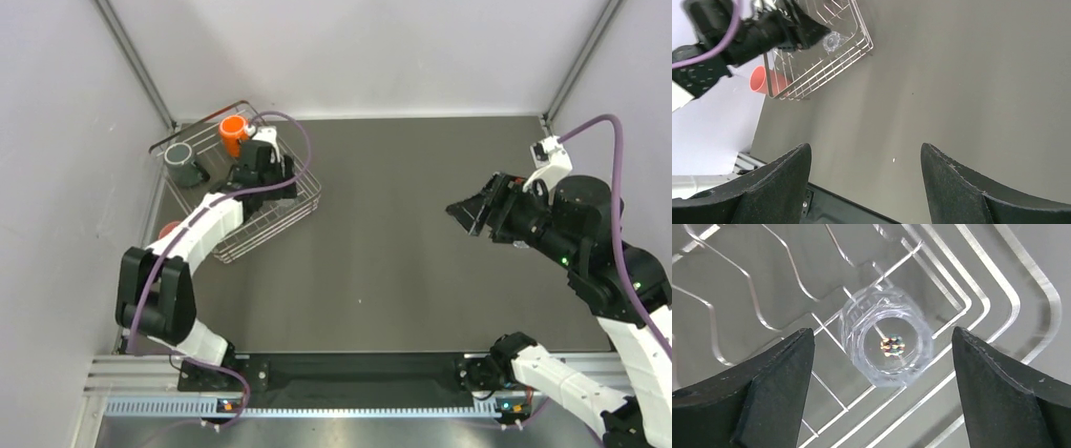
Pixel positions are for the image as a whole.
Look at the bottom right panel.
Prompt: How much farther forward along the gripper's axis is the rack at (997, 275) than the fingertips?
Response: Approx. 11.2 centimetres.

Prompt: Relative to my fingertips, how far to the side is the rack at (997, 275)?
Response: Estimate: 10.2 centimetres to the right.

